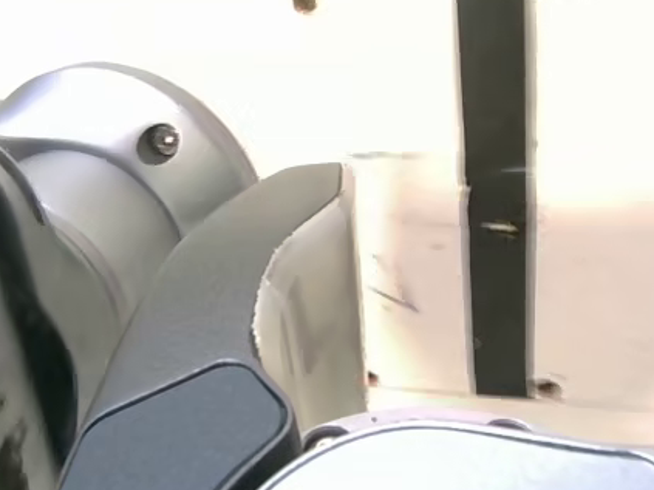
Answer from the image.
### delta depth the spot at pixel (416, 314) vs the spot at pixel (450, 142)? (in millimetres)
approximately 33 mm

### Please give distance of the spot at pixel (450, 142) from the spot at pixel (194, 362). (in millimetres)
approximately 120 mm

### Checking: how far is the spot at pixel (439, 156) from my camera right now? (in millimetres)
approximately 177 mm

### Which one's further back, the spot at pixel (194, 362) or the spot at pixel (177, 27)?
the spot at pixel (177, 27)

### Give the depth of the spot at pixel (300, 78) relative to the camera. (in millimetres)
approximately 177 mm

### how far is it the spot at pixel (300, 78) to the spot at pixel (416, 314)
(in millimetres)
approximately 88 mm

